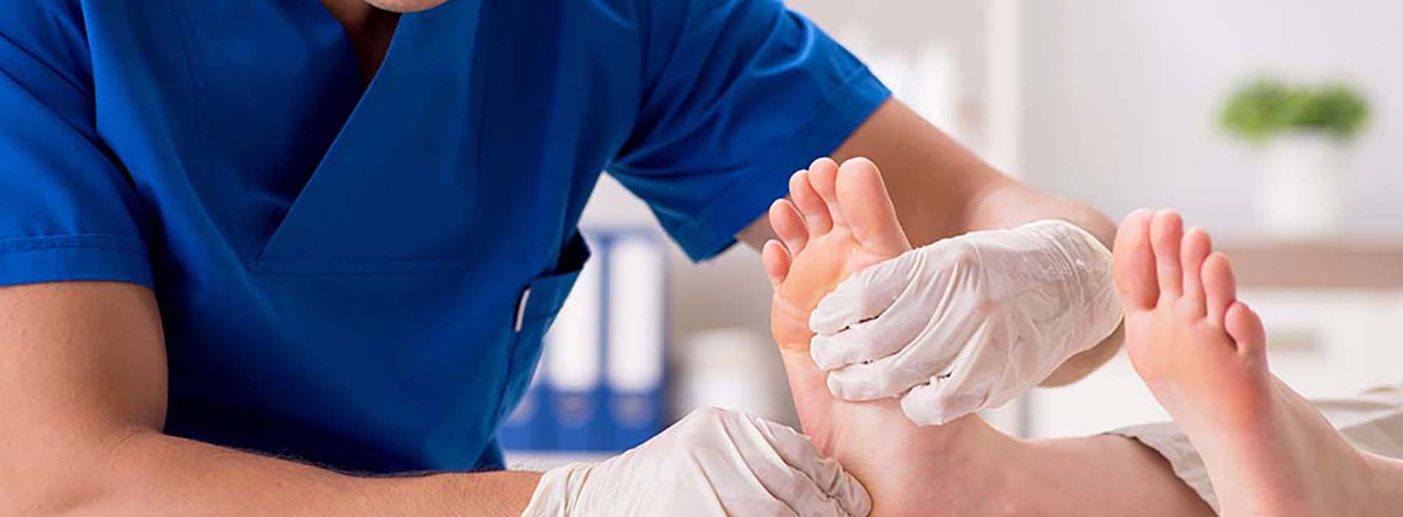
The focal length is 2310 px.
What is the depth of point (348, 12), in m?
1.712
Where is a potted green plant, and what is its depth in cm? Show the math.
Pixel: (1297, 149)
Opposite edges: (1290, 83), (1306, 236)
Span in pixels = sqrt((1306 - 1290)**2 + (236 - 83)**2) = 154 px
Actual span ~ 19.7 cm
Depth = focal length * actual span / span in pixels = 2310 * 19.7 / 154 = 295.5 cm
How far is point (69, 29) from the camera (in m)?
1.571
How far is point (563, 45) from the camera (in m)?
1.766
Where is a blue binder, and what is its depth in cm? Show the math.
Pixel: (602, 356)
Opposite edges: (565, 451), (647, 230)
Span in pixels = sqrt((647 - 565)**2 + (451 - 230)**2) = 236 px
Actual span ~ 29.7 cm
Depth = focal length * actual span / span in pixels = 2310 * 29.7 / 236 = 290.7 cm
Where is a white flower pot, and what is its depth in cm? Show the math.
Pixel: (1299, 187)
Opposite edges: (1297, 238), (1302, 132)
Span in pixels = sqrt((1302 - 1297)**2 + (238 - 132)**2) = 106 px
Actual span ~ 13.5 cm
Depth = focal length * actual span / span in pixels = 2310 * 13.5 / 106 = 294.2 cm
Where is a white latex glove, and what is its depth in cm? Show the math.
Pixel: (967, 319)
Opposite edges: (815, 361), (1110, 277)
Span in pixels = sqrt((1110 - 815)**2 + (361 - 277)**2) = 307 px
Actual span ~ 19.8 cm
Depth = focal length * actual span / span in pixels = 2310 * 19.8 / 307 = 149.0 cm
